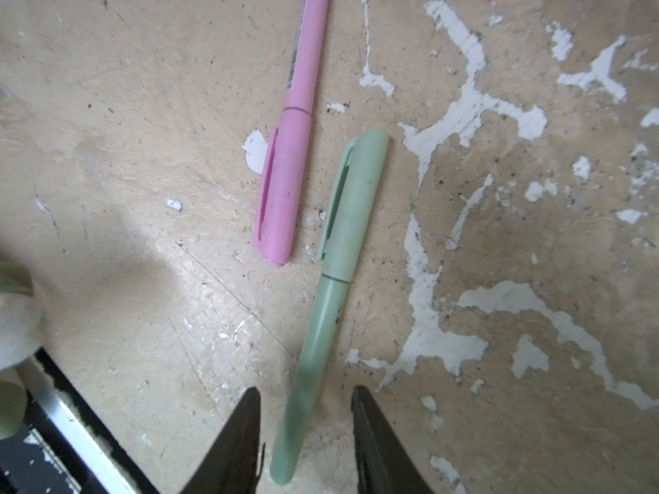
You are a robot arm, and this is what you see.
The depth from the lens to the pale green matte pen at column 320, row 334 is 109 mm.
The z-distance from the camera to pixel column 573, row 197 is 127 mm.
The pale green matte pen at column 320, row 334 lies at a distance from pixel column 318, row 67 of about 106 mm.
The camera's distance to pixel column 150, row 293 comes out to 116 mm.
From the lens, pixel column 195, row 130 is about 119 mm away.
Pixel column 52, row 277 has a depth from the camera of 113 mm.
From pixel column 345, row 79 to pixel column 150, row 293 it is 122 mm.
